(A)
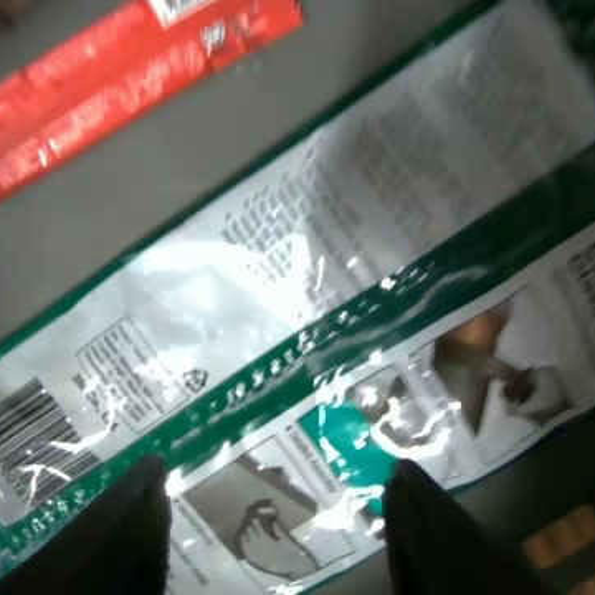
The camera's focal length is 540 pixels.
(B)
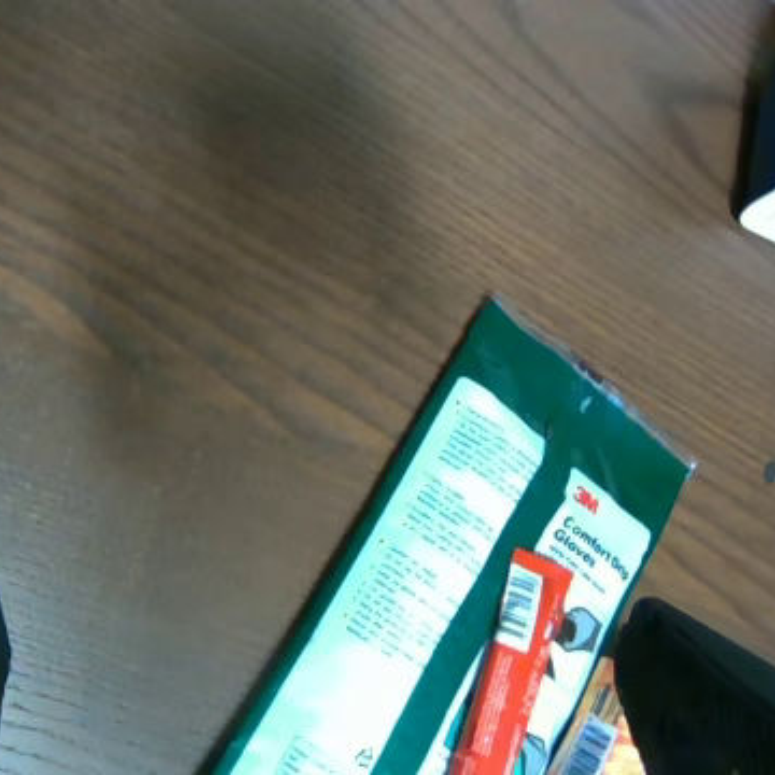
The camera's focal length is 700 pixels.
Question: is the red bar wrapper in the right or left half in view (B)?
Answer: right

